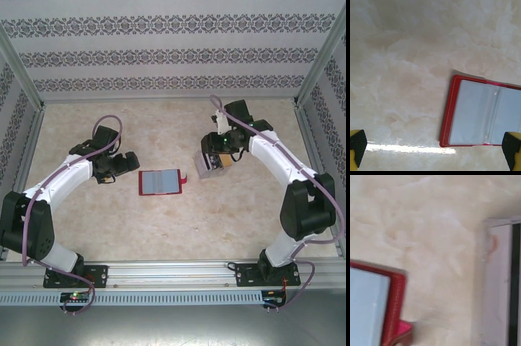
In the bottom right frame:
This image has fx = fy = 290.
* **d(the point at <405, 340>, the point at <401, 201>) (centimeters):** 12.2
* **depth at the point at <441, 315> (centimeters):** 24.9
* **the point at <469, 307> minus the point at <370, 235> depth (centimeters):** -3.9
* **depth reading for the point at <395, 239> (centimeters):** 26.8
